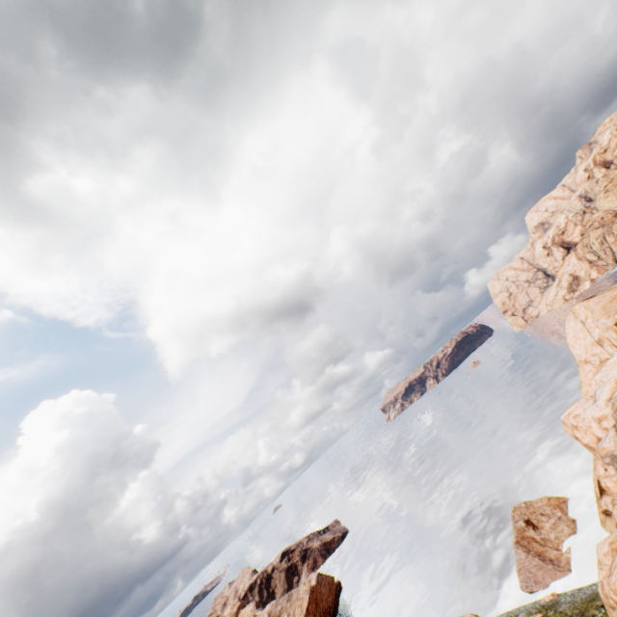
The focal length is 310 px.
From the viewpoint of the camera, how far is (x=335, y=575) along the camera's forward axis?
79000 millimetres

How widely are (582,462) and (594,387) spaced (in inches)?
1364

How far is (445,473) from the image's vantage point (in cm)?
7969

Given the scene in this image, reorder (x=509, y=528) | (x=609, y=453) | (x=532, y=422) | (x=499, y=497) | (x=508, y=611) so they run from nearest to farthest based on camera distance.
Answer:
(x=609, y=453) → (x=508, y=611) → (x=509, y=528) → (x=499, y=497) → (x=532, y=422)

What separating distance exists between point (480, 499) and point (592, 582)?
93.1ft

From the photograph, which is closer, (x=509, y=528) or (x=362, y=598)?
(x=509, y=528)

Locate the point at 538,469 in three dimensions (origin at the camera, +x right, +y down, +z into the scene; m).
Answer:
(39.52, 27.59, 53.03)

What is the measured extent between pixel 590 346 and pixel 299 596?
7320 cm

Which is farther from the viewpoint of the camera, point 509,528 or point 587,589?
point 509,528

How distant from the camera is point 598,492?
118 ft

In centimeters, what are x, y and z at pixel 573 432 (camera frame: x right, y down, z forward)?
(1599, 749, 1864)

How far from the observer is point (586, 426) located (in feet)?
55.5

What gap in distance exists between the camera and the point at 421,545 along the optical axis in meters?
60.7

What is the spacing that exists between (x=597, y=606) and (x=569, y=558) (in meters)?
8.84

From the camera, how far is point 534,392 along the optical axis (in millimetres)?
79875

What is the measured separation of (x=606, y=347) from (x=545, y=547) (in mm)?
26017

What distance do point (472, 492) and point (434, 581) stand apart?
1995 centimetres

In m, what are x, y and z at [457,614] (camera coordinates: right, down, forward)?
(19.66, 40.40, 40.72)

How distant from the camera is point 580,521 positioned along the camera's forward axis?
38.4 m

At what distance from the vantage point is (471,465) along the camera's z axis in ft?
239

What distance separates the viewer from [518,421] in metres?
73.4

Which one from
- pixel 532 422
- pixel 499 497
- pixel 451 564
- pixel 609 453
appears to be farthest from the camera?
pixel 532 422
